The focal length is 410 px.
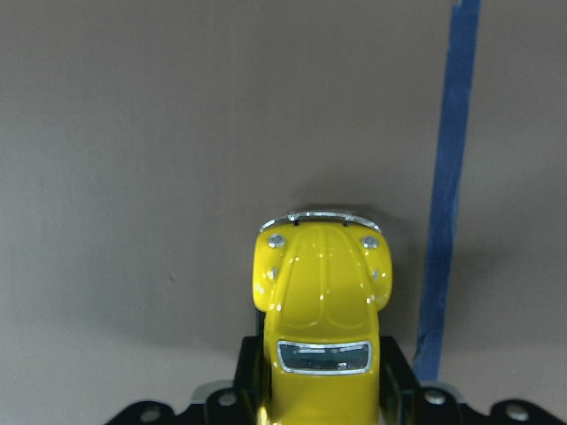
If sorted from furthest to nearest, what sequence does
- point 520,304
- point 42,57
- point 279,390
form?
point 520,304, point 42,57, point 279,390

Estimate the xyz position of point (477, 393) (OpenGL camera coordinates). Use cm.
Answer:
(8.1, -7.8, -17.4)

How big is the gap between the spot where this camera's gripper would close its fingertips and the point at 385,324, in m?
0.032

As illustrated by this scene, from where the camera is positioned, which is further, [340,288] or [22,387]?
[22,387]

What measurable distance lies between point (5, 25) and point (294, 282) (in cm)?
13.6

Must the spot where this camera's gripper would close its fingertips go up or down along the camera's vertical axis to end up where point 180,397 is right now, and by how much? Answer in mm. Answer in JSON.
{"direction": "down", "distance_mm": 20}

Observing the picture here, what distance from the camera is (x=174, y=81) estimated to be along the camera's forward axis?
0.149 m

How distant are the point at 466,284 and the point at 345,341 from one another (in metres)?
0.066

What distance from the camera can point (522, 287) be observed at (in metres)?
0.166

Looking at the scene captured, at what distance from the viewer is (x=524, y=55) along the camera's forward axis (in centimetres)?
15.0

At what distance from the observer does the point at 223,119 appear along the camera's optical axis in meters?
0.152

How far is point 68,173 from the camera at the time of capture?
0.154 metres

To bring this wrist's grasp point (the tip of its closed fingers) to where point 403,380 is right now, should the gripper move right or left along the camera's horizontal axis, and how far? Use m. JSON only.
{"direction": "right", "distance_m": 0.023}

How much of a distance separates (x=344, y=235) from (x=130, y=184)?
82 millimetres

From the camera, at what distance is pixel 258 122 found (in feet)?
0.499

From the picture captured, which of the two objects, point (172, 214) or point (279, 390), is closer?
point (279, 390)

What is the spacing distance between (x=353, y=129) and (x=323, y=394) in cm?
9.2

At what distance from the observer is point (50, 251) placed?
0.159 metres

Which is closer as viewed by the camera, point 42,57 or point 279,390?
point 279,390

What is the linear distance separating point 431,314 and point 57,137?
6.33 inches

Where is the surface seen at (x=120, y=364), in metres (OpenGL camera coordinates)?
(-0.068, -0.063, -0.168)

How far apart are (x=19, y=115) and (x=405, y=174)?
145mm

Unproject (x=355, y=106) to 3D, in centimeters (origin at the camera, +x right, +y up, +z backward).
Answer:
(2.5, 3.9, -15.2)

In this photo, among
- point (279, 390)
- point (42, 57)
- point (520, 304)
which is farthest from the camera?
point (520, 304)

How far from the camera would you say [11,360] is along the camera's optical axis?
0.548 feet

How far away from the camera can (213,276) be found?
0.163 metres

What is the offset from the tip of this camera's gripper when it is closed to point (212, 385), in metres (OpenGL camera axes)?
(-0.042, -0.011, -0.003)
